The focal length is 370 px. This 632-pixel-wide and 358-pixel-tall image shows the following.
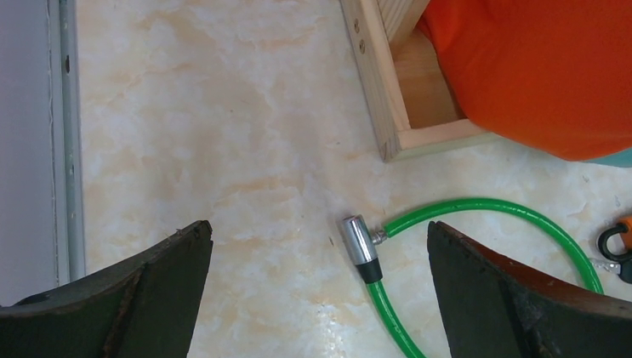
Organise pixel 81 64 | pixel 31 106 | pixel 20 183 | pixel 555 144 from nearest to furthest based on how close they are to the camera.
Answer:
pixel 555 144
pixel 20 183
pixel 31 106
pixel 81 64

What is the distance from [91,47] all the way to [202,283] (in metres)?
0.317

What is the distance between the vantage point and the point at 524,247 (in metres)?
0.343

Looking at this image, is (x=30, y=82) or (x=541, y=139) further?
(x=30, y=82)

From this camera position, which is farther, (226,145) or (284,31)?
(284,31)

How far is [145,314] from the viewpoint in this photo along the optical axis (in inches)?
3.68

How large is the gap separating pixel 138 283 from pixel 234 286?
23.6cm

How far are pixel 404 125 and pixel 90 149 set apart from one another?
0.277 metres

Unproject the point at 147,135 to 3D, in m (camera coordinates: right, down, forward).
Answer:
(-0.154, -0.040, 0.336)

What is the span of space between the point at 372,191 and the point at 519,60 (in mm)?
159

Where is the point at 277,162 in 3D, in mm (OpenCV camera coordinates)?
(-35, -15, 340)

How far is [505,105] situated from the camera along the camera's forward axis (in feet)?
0.846

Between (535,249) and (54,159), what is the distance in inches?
17.59

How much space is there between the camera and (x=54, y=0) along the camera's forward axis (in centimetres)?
35.9

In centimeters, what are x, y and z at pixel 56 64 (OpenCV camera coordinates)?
(-24.5, -10.9, 34.7)

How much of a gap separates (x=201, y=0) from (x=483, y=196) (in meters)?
0.338

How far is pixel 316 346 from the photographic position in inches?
12.25

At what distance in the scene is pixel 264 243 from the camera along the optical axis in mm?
325

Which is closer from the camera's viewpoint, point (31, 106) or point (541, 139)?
point (541, 139)

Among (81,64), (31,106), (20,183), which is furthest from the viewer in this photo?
(81,64)

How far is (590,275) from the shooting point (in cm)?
33.4

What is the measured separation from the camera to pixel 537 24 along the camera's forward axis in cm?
21.7

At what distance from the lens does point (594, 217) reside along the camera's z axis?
0.355 m
